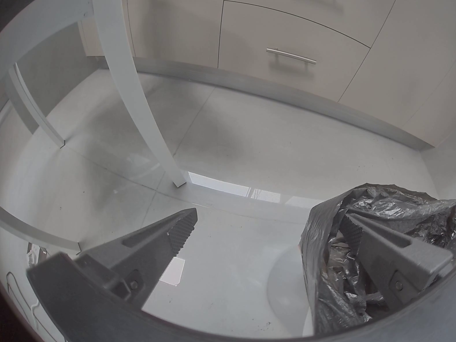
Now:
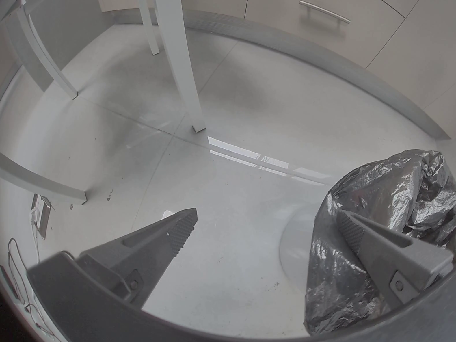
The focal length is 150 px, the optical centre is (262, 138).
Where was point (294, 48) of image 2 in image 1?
[268, 90]
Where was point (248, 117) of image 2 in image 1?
[227, 167]
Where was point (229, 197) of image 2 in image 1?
[213, 247]
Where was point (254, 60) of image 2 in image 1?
[231, 107]
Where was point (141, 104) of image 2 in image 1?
[125, 158]
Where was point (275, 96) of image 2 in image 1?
[252, 142]
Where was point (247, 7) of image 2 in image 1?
[219, 57]
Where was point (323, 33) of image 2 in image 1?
[293, 75]
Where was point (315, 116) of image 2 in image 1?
[292, 157]
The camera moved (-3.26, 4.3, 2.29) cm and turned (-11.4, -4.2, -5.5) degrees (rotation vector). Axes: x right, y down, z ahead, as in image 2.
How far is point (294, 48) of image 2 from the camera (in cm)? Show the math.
Match in image 1: (268, 90)
Lens distortion: too large to triangulate
Depth by eye: about 52.0 cm
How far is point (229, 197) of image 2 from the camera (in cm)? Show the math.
Match in image 1: (213, 247)
Lens distortion: too large to triangulate
Depth by eye: about 28.1 cm
